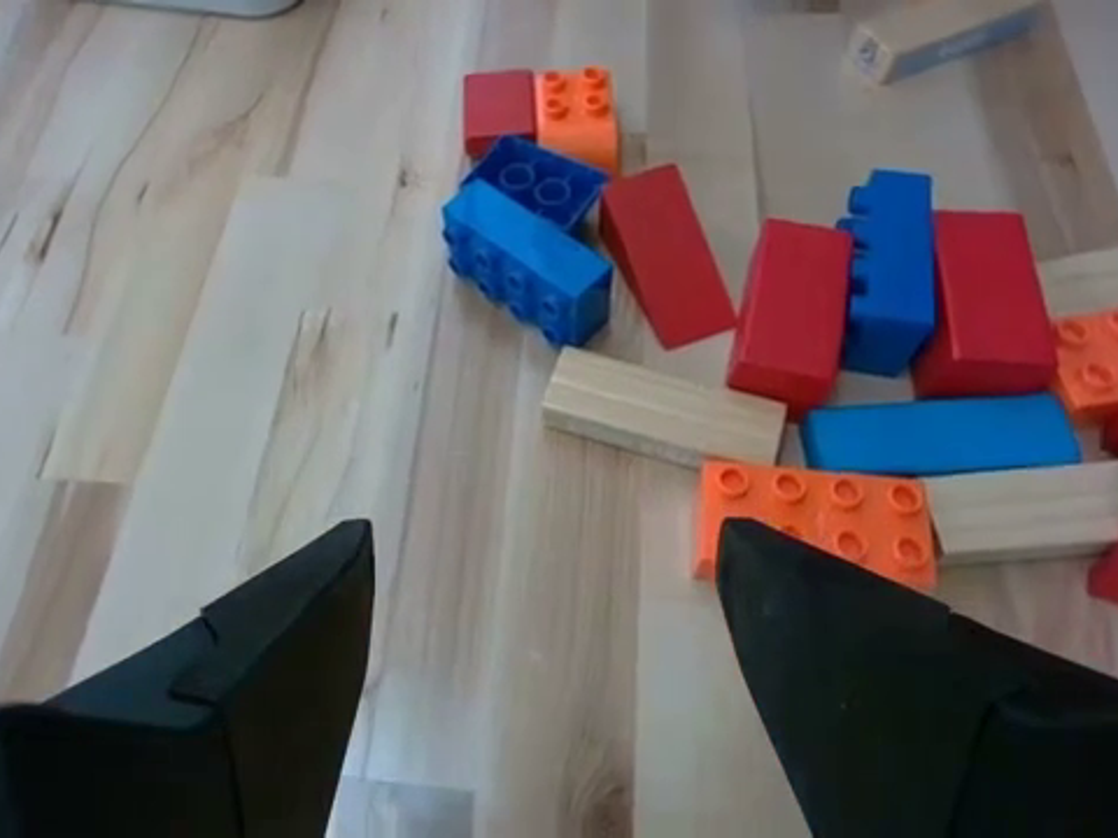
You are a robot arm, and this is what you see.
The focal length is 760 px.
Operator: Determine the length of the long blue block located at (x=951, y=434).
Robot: Around 79mm long.
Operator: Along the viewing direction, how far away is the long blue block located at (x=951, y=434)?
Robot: The camera is 230mm from the long blue block located at (x=951, y=434).
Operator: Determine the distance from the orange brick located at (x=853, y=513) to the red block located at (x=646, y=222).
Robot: ~125mm
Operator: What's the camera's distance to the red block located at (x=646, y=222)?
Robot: Approximately 275mm.
